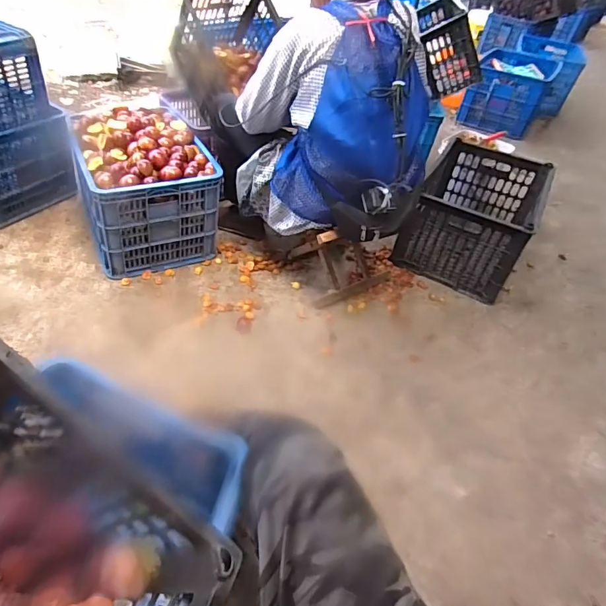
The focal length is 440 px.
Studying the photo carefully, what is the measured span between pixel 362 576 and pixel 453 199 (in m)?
1.62

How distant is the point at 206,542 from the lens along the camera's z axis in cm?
46.2

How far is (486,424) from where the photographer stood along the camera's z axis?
1194 mm

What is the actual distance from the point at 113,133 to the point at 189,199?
0.33 metres

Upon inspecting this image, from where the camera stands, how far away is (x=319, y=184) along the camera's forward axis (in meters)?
1.10

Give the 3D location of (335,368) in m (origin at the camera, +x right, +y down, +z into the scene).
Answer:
(0.076, 0.165, 1.196)

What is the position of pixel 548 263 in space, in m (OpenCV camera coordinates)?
(0.870, -0.155, 1.702)

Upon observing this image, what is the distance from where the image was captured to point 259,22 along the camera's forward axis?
166.5cm

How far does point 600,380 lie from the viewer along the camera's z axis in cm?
136.9

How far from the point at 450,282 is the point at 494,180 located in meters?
0.51

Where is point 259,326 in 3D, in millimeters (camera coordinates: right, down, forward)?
(-128, 60, 1233)

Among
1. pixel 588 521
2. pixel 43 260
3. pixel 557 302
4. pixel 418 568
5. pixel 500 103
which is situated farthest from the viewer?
pixel 500 103

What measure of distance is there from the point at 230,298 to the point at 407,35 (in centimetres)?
80.1

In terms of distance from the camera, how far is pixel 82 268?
4.014 ft

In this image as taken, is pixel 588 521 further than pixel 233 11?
No

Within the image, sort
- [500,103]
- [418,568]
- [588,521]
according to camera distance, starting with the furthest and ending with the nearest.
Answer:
1. [500,103]
2. [588,521]
3. [418,568]

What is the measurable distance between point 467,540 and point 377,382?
39.4cm

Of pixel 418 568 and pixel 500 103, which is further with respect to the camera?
pixel 500 103

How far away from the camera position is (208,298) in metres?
1.28

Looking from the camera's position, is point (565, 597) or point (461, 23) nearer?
point (565, 597)

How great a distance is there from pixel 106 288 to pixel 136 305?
100 millimetres

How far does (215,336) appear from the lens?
123.4 cm

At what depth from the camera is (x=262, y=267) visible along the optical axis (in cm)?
141.8
